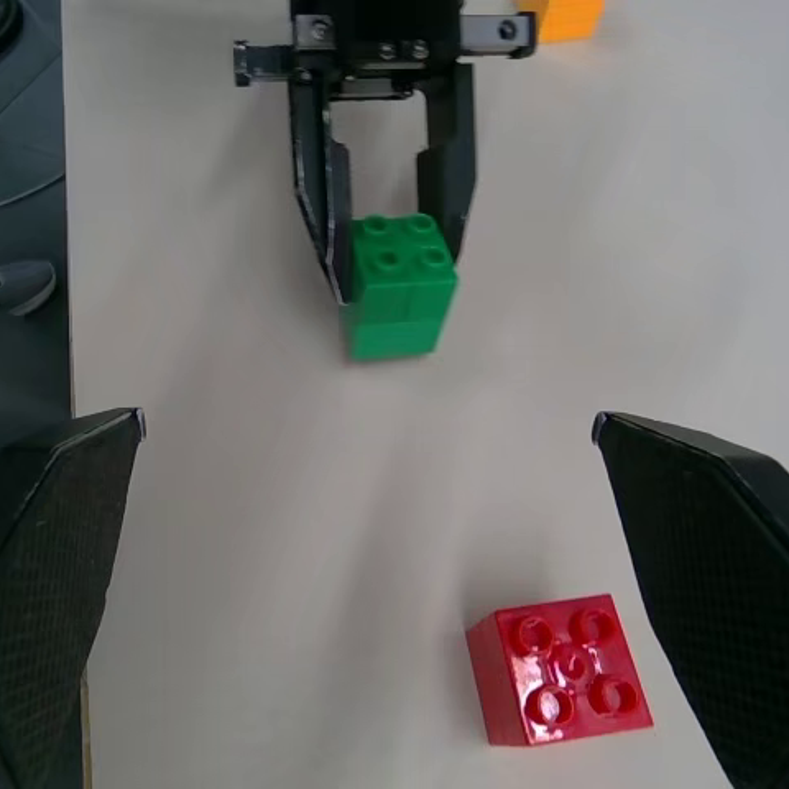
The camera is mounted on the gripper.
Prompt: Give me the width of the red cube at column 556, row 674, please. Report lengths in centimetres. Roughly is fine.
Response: My estimate is 4 cm.

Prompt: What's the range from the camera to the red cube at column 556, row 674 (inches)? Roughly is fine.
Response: Maybe 6 in.

